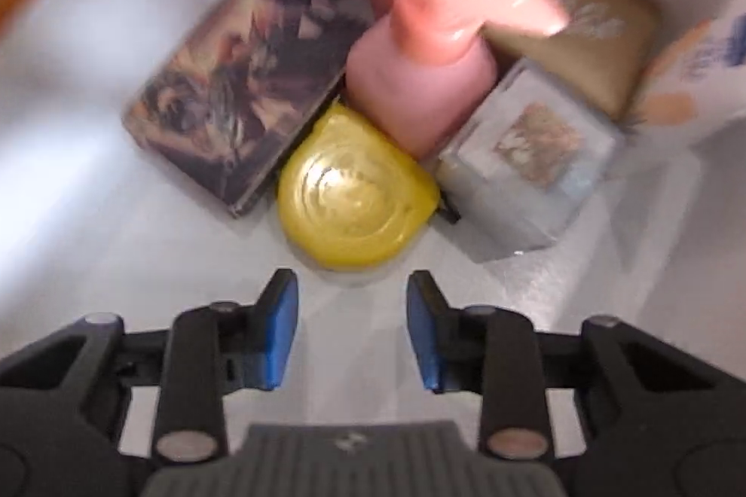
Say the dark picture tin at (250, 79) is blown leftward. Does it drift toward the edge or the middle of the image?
the edge
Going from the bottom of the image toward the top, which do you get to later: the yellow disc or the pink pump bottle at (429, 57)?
the pink pump bottle
